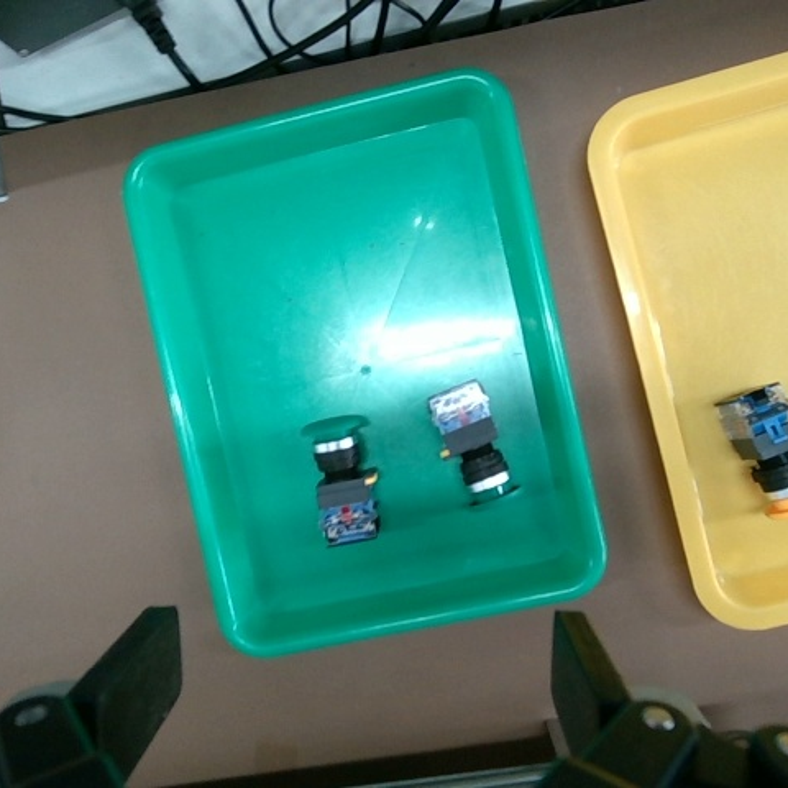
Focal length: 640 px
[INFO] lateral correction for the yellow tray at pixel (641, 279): Right
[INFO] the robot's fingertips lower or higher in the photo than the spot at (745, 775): Higher
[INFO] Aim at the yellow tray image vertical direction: Up
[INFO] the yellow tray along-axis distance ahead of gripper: 0.230 meters
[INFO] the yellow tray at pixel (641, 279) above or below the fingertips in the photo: Above
